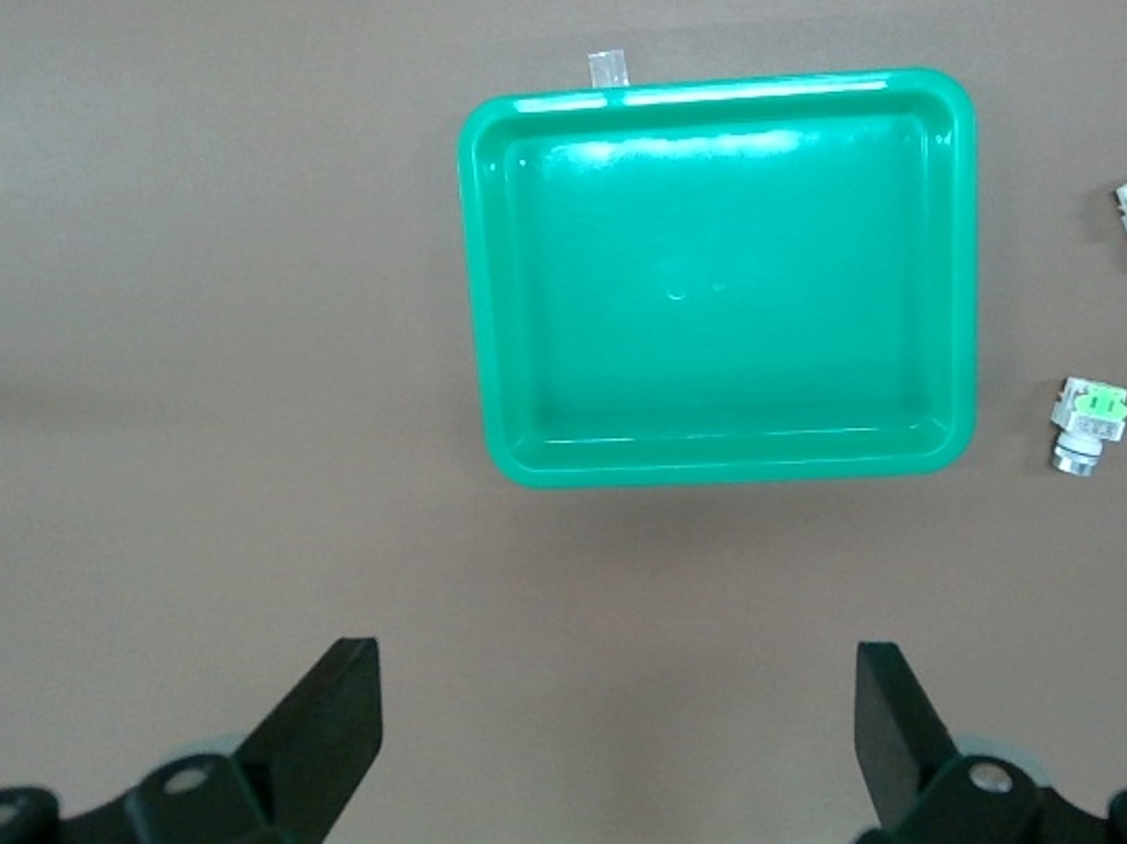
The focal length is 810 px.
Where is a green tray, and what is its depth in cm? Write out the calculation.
Location: (716, 273)
Endpoints: (470, 297), (976, 267)
Span in the image = √((976 - 470)² + (297 - 267)²) = 507 px
True span ≈ 33.4 cm
Depth = focal length × true span / span in the image = 810 × 33.4 / 507 = 53.4 cm
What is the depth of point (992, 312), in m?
0.559
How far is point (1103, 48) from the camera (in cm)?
52.1
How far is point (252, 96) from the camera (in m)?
0.554
